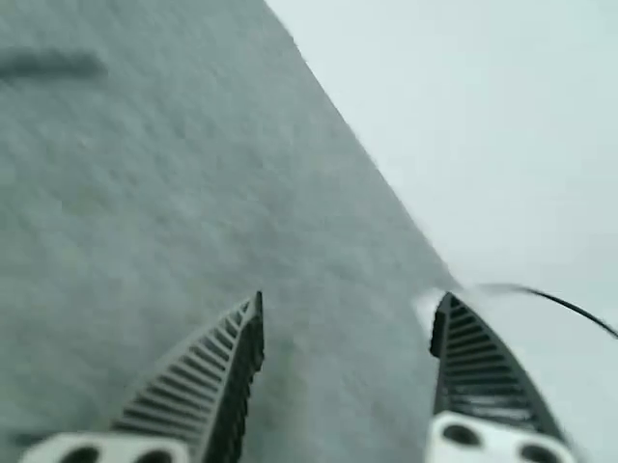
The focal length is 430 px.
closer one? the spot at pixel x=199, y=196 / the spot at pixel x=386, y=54 The spot at pixel x=199, y=196
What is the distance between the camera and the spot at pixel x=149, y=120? 24.4 cm
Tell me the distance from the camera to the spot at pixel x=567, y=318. 49.5 cm
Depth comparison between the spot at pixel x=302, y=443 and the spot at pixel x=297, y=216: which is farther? The spot at pixel x=297, y=216
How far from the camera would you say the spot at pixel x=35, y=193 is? 18.0 cm
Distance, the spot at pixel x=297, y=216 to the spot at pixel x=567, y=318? 36.6 cm
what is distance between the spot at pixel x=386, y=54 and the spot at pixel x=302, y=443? 33.9 cm
